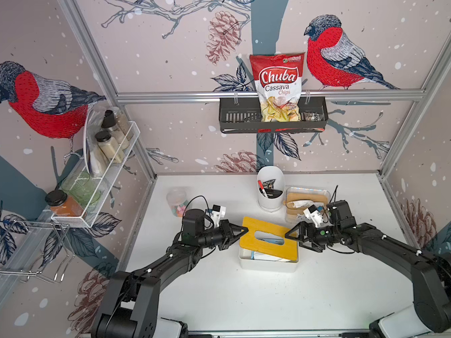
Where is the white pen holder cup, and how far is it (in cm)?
(270, 179), 105.1 cm
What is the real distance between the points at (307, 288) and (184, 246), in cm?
47.0
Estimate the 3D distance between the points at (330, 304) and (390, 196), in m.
0.66
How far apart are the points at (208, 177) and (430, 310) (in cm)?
101.1
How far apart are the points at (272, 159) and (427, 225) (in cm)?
72.1
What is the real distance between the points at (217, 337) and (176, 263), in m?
0.36
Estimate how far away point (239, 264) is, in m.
0.89
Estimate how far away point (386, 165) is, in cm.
123.0
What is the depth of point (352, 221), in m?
0.73
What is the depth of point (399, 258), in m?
0.52
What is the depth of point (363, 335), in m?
0.76
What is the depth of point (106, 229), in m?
0.92
